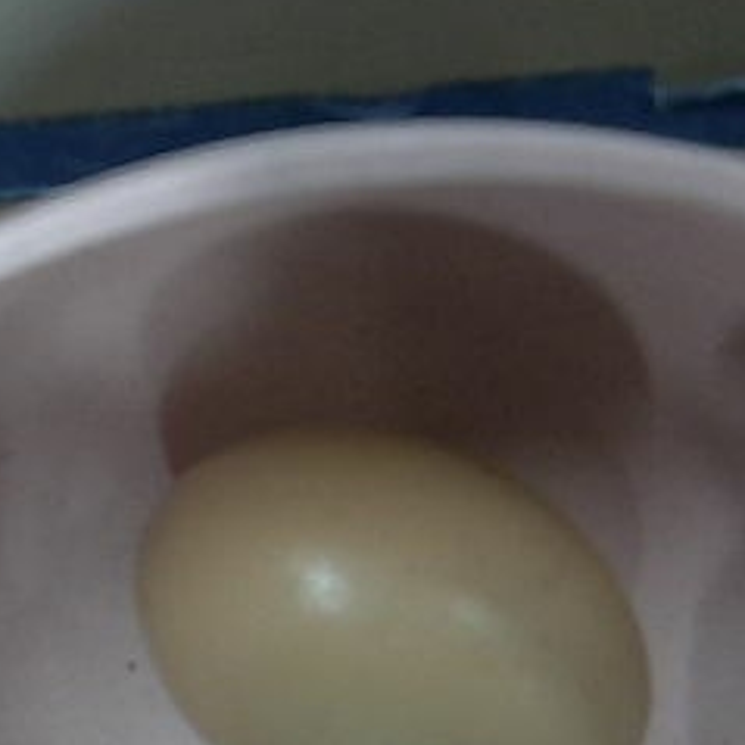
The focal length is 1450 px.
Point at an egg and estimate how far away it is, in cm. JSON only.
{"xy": [381, 628], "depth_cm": 14.4}
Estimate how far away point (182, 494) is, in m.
0.152
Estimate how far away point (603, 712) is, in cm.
14.8
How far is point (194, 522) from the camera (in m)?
0.149
